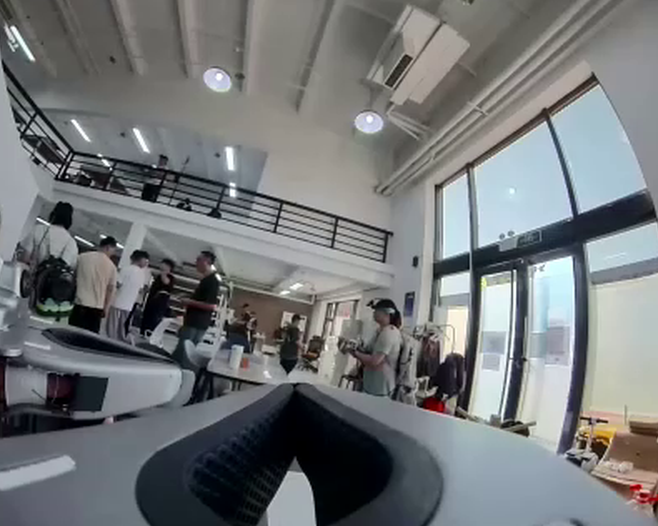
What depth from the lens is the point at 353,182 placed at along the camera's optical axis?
5899mm

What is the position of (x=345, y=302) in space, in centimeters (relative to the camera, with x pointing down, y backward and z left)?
(106.0, -679.4, -45.7)

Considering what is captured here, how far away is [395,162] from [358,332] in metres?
4.232

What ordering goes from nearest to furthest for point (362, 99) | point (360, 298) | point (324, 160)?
point (362, 99)
point (324, 160)
point (360, 298)

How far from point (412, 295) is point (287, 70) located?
5235mm

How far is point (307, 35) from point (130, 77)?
4585 mm

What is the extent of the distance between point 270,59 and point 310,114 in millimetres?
1532

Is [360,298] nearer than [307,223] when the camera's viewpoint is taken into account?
No

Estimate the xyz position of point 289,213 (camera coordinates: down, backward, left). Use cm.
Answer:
(-104.9, -524.2, 84.2)

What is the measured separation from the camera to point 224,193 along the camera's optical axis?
4.886 metres

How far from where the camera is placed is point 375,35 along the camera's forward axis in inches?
135.30

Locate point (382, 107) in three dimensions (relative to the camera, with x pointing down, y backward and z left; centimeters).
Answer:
(-327.6, -482.6, -119.2)

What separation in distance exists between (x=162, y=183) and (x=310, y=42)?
13.775ft

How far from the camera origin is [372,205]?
19.680ft

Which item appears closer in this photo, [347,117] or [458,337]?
[458,337]

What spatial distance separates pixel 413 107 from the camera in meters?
4.688

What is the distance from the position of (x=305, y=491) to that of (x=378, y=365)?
5.937 feet

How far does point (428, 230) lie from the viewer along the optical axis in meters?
4.835

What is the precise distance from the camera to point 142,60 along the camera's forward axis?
3925 millimetres

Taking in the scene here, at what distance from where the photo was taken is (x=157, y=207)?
13.149ft

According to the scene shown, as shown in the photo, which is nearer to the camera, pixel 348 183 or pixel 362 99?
pixel 362 99

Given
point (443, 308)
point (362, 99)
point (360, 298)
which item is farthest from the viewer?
point (360, 298)

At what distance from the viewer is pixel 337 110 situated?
5.169 meters
